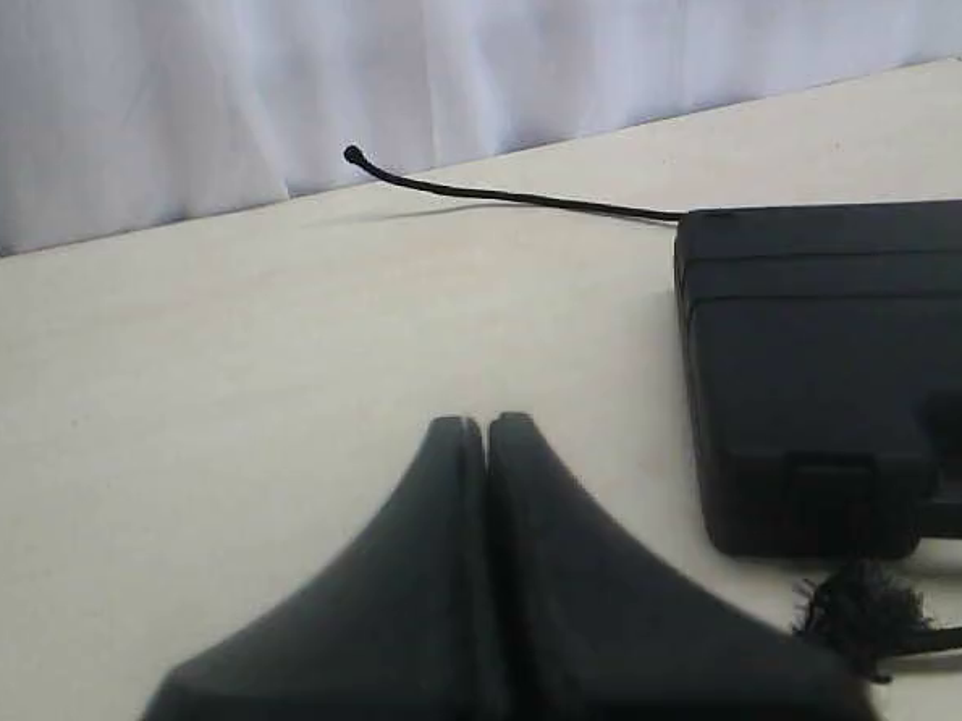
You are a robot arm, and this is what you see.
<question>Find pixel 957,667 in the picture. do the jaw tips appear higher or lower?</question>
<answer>Higher</answer>
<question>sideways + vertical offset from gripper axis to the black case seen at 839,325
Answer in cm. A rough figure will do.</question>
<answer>Right 16 cm, down 6 cm</answer>
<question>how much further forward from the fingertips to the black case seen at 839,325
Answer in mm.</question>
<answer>Approx. 226 mm</answer>
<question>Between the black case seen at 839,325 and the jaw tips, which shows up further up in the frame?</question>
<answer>The black case seen at 839,325</answer>
